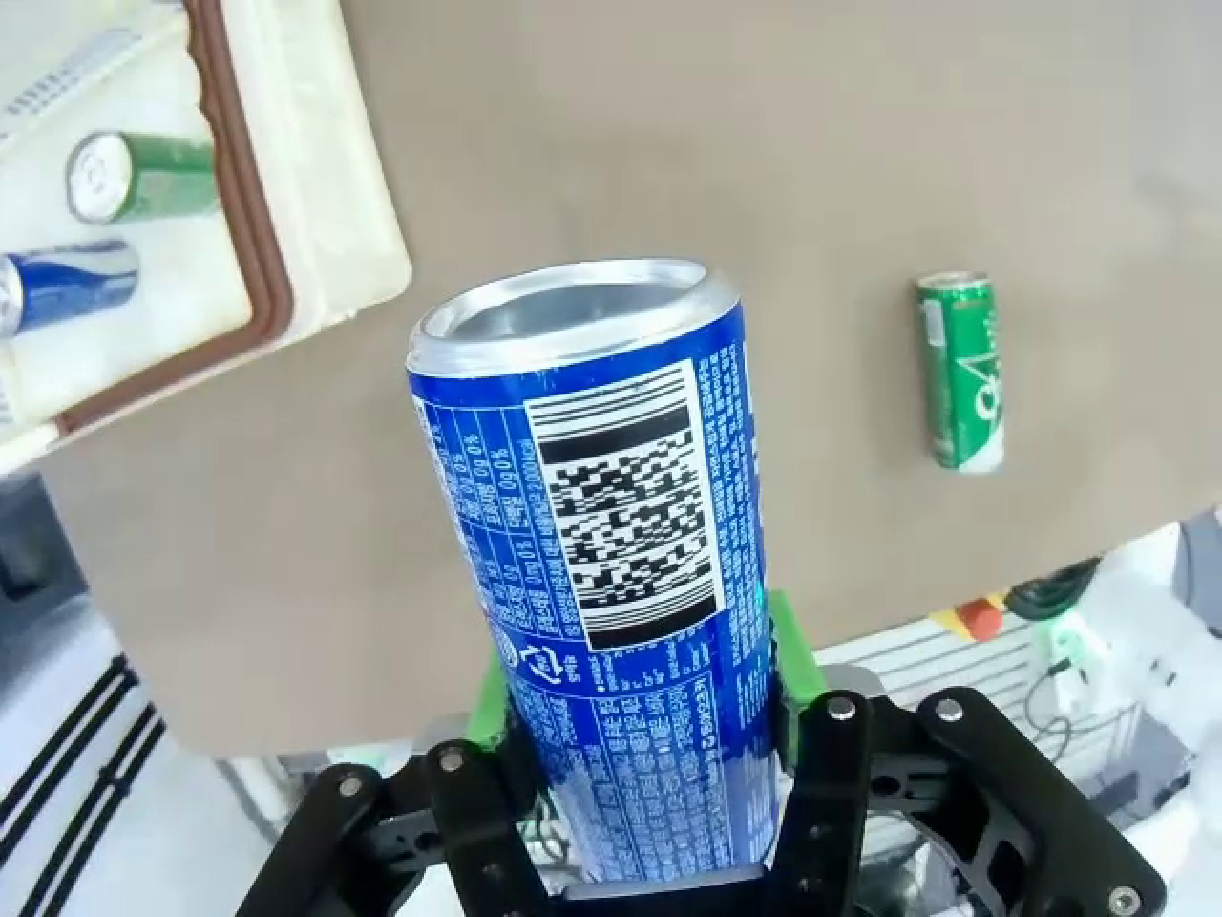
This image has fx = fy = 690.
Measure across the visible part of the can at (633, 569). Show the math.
True size ~ 4.7 cm
Edges: (476, 586), (761, 557)
Size in the image = sqrt((761 - 476)**2 + (586 - 557)**2) = 286 px
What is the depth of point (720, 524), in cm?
10.3
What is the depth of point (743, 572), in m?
0.109
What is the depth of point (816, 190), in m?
0.422
